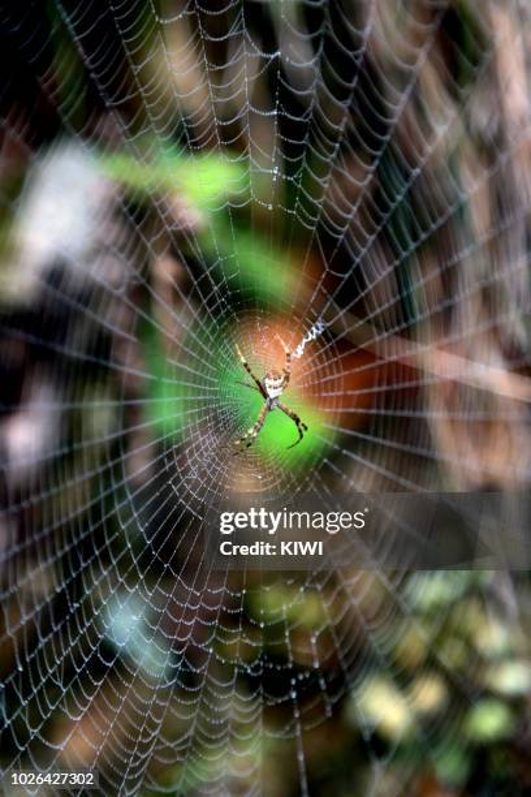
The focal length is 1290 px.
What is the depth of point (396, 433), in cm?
40.9
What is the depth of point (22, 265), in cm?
35.1
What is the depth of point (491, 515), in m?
0.356
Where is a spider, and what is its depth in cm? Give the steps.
Pixel: (270, 397)
Endpoints: (249, 447), (277, 335)
Apparent size = sqrt((277 - 249)**2 + (447 - 335)**2) = 115 px
Physical size ~ 3.8 cm
Depth = focal length * physical size / apparent size = 1290 * 3.8 / 115 = 42.6 cm
